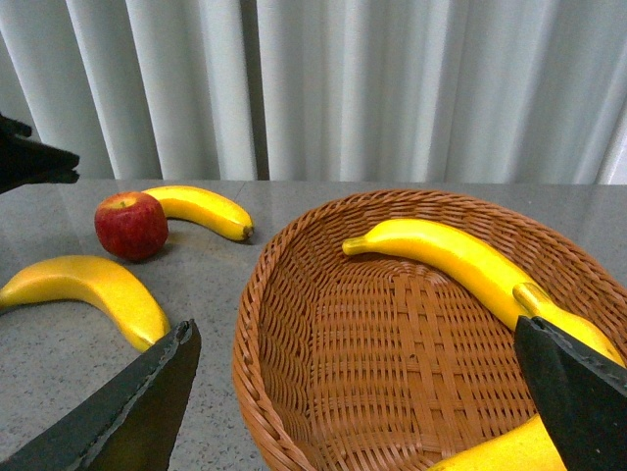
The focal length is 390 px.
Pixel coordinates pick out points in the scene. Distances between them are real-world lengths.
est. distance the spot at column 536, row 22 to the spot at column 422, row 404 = 515 mm
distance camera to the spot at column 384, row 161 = 627 mm
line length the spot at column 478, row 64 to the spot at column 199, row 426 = 565 mm
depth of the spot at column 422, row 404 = 246 mm
